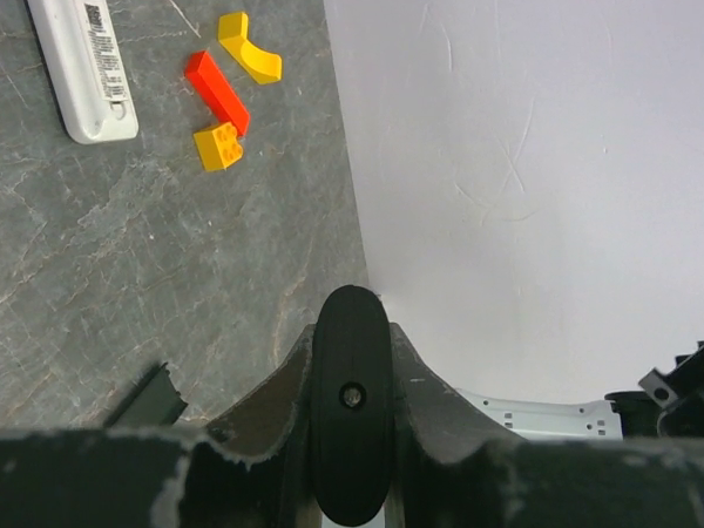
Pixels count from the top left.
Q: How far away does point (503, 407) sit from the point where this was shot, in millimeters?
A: 559
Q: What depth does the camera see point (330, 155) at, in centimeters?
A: 69.9
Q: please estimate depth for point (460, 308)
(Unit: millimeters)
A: 834
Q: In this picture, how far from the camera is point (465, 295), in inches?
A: 32.5
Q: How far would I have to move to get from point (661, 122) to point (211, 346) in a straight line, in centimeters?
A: 64.4
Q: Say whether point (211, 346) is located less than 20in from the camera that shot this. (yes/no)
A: Yes.
